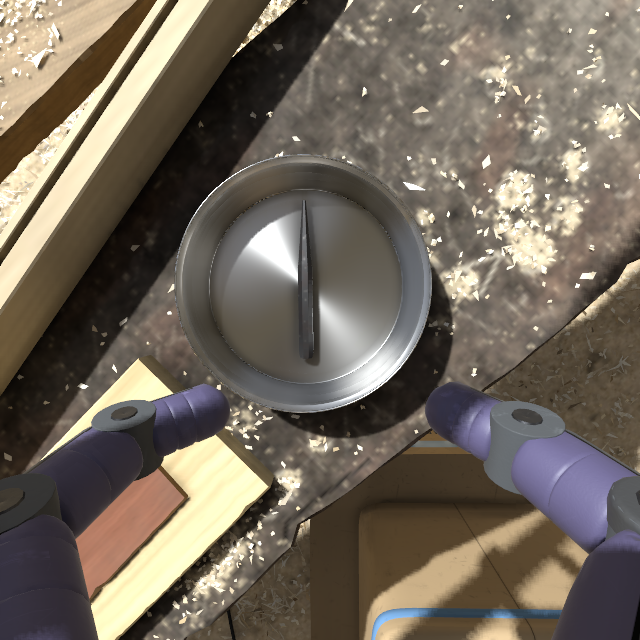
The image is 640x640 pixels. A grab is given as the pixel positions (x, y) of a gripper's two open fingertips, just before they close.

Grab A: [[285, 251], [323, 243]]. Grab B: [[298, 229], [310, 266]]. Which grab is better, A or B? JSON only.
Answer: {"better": "A", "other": "too_narrow"}

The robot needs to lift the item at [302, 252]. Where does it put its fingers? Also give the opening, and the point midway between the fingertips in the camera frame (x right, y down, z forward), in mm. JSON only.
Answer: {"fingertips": [[283, 279], [329, 278]], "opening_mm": 30, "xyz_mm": [-9, -26, 261]}

